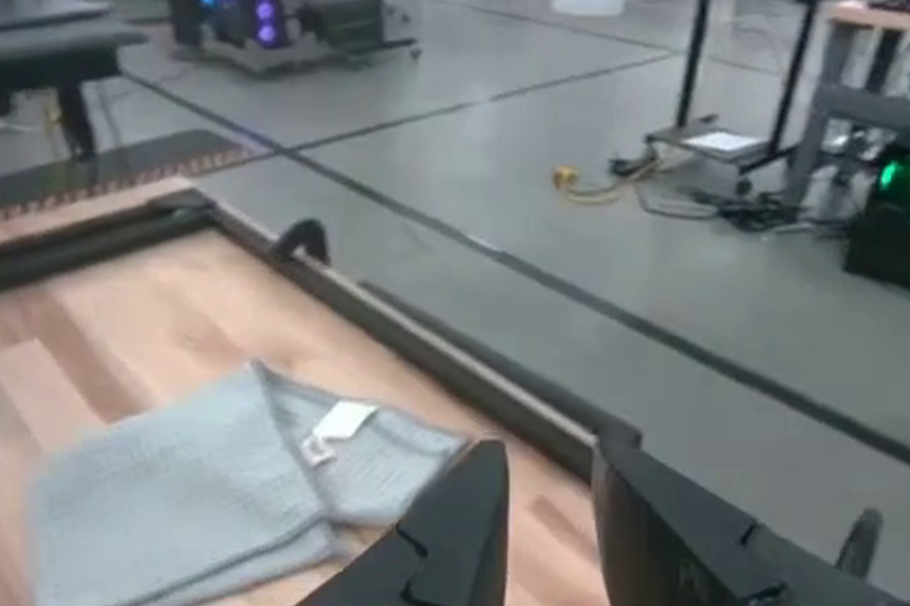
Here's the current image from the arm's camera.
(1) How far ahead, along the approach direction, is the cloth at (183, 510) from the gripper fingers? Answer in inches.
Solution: 11.7
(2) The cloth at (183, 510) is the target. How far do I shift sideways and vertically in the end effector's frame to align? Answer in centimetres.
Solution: left: 21.0, down: 21.0
